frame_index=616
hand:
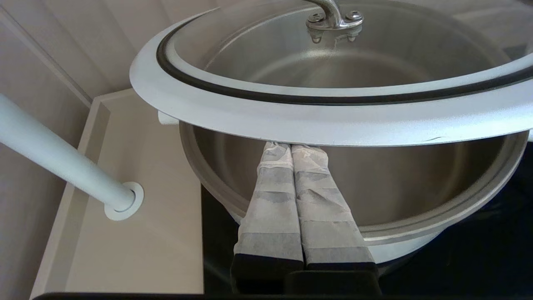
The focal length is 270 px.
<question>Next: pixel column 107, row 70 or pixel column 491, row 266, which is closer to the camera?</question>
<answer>Pixel column 491, row 266</answer>
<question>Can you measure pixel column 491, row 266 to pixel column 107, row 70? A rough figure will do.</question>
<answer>60 cm</answer>
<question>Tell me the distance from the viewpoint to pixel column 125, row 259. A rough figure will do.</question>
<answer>33 cm</answer>
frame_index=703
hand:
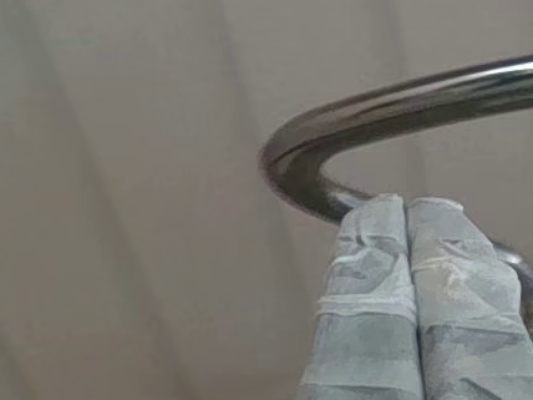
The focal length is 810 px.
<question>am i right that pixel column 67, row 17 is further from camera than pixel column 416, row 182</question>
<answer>Nope</answer>
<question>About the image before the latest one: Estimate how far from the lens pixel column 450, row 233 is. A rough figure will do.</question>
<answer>29 cm</answer>
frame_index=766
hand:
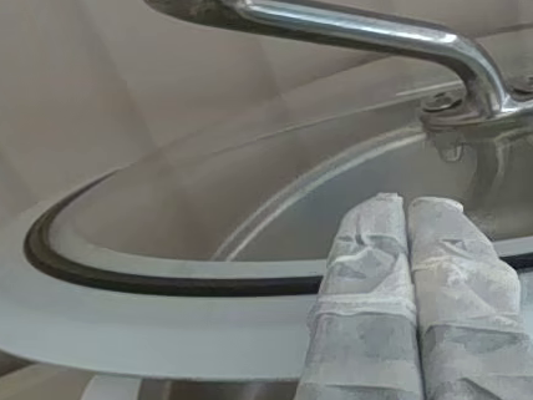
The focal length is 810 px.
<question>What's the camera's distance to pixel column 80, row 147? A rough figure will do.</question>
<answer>48 cm</answer>
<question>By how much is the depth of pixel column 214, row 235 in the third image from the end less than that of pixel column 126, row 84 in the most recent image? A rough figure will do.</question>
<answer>14 cm</answer>
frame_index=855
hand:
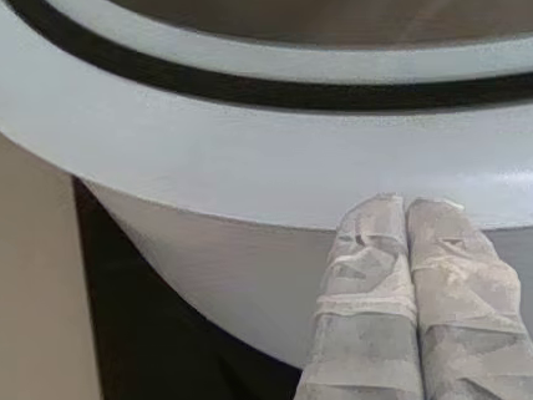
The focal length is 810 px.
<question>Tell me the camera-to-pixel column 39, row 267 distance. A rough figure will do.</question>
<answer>32 cm</answer>
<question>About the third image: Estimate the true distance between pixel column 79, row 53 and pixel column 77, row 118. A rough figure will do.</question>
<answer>4 cm</answer>
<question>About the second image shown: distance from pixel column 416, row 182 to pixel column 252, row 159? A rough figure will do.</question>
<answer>9 cm</answer>
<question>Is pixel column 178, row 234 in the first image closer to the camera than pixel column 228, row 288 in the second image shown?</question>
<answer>Yep</answer>
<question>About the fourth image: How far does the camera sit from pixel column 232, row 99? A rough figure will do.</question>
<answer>16 cm</answer>
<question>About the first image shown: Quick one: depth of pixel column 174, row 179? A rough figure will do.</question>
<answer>39 cm</answer>
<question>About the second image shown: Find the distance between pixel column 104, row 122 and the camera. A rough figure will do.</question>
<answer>39 cm</answer>
